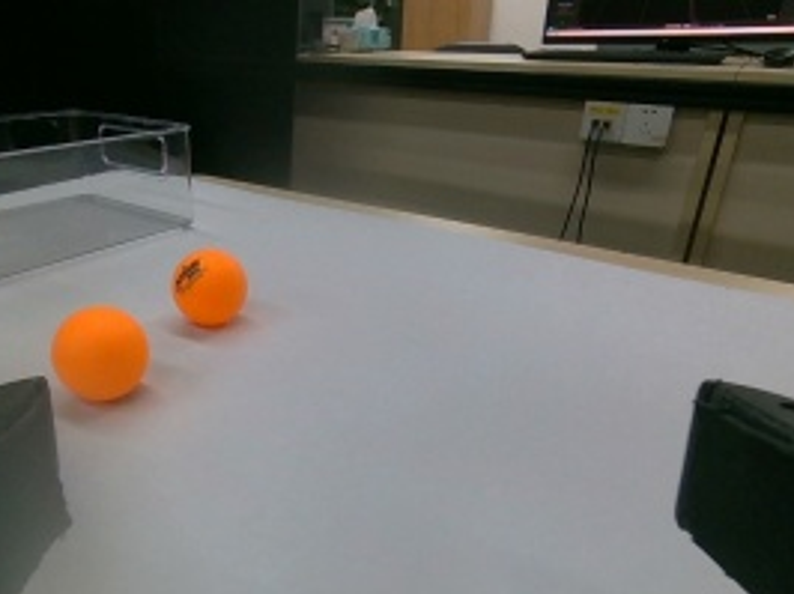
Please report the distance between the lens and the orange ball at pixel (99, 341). Roughly 0.259 metres.
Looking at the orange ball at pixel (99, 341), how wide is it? Roughly 0.038 metres.
